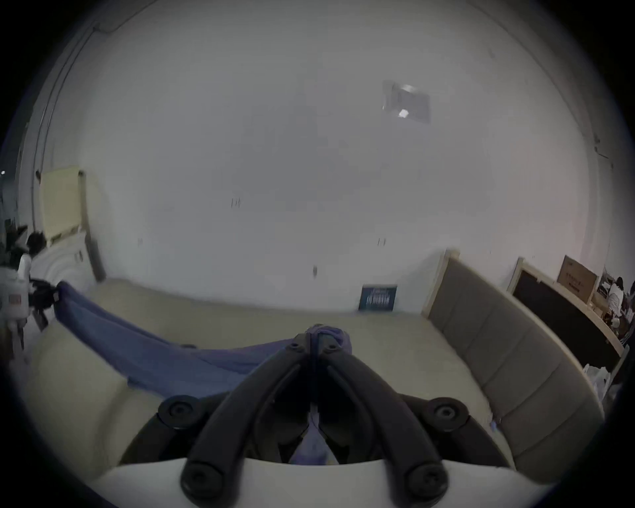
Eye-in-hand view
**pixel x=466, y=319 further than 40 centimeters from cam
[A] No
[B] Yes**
[B] Yes

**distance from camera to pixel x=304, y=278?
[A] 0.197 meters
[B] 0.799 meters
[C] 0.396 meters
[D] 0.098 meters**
[B] 0.799 meters

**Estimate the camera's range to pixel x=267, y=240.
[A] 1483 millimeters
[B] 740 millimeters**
[B] 740 millimeters

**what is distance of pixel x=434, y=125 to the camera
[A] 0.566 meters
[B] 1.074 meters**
[A] 0.566 meters

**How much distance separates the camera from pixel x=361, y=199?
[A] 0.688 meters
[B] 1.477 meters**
[A] 0.688 meters

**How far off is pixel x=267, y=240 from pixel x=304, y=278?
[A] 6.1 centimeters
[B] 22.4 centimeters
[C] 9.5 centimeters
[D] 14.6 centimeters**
[B] 22.4 centimeters

